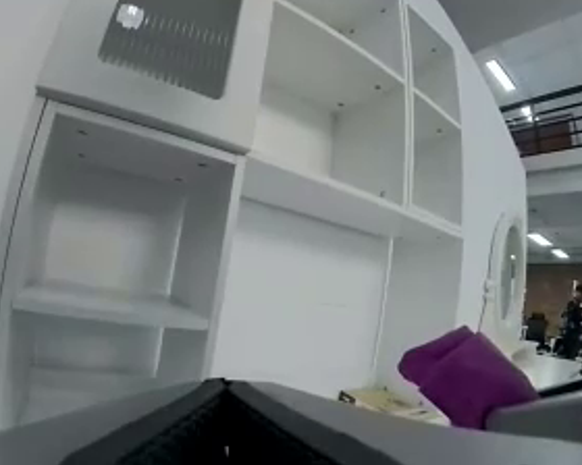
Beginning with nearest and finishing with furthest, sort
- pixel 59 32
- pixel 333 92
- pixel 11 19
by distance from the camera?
pixel 59 32 < pixel 11 19 < pixel 333 92

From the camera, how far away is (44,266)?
457 millimetres

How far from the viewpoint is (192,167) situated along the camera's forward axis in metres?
0.464

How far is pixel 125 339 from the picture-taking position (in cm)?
53.9

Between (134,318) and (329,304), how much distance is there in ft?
2.023

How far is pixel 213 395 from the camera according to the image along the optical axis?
93mm

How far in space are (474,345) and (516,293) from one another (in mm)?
2201

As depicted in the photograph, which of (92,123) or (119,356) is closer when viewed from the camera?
(92,123)

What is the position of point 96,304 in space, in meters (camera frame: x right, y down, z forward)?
(-0.246, 0.095, 0.346)

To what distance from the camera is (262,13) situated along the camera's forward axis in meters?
0.455

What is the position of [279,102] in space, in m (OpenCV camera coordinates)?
(-0.022, -0.337, 0.778)

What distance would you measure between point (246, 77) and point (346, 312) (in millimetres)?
707

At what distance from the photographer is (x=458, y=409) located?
0.211m

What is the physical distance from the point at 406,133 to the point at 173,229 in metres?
0.555

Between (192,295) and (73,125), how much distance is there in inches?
12.24

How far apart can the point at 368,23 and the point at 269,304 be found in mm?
843

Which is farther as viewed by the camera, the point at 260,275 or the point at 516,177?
the point at 516,177

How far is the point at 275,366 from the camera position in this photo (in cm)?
76.3

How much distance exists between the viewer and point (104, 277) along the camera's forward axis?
523 mm

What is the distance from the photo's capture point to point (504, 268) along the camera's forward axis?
1859 mm

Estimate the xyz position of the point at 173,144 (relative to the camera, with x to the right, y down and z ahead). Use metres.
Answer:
(-0.150, -0.117, 0.379)

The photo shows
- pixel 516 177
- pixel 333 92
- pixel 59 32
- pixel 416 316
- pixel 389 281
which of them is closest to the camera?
pixel 59 32
